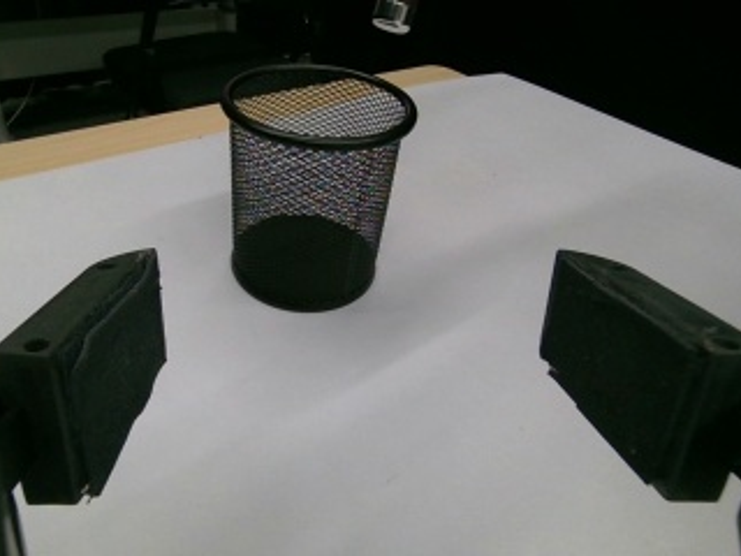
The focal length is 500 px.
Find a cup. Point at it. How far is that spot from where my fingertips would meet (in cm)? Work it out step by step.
Where the fingertips would meet: pixel (366, 287), depth ≈ 11.2 cm
Cup: pixel (318, 188), depth ≈ 21.8 cm
Forward = object depth - fingertip depth = 21.8 - 11.2 = 10.6 cm
Right of the fingertips ≈ -1.1 cm
Down from the fingertips ≈ -4.1 cm
Distance = sqrt(forward^2 + right^2 + down^2) = sqrt(10.6^2 + (-1.1)^2 + (-4.1)^2) = 11.4 cm
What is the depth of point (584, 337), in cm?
9.0
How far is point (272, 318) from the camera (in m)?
0.26
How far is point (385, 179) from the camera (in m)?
0.23
